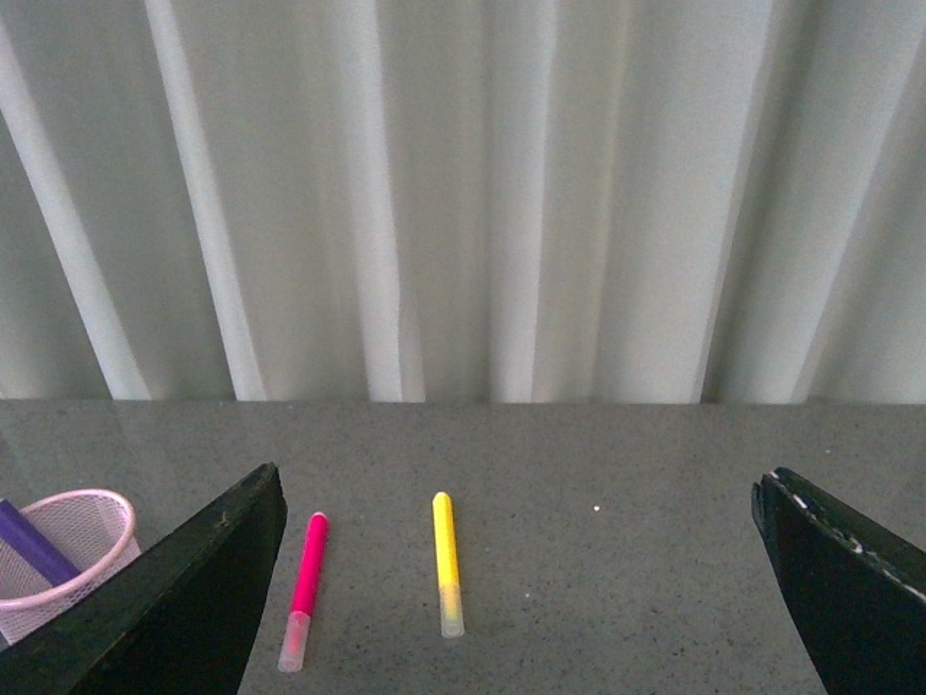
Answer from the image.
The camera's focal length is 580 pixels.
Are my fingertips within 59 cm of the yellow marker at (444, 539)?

Yes

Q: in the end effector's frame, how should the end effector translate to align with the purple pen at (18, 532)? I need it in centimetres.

27.6 cm left / 19.4 cm down

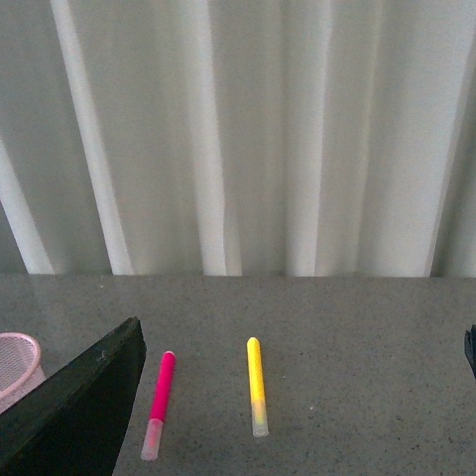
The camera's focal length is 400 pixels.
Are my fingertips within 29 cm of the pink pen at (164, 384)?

No

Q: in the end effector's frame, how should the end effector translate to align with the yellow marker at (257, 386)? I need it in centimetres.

2.0 cm left / 28.3 cm down

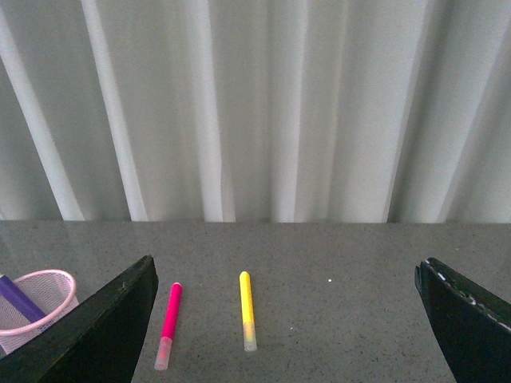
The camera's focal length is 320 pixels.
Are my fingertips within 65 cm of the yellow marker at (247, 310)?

Yes

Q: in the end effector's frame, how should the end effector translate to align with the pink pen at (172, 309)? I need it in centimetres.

12.3 cm left / 28.5 cm down

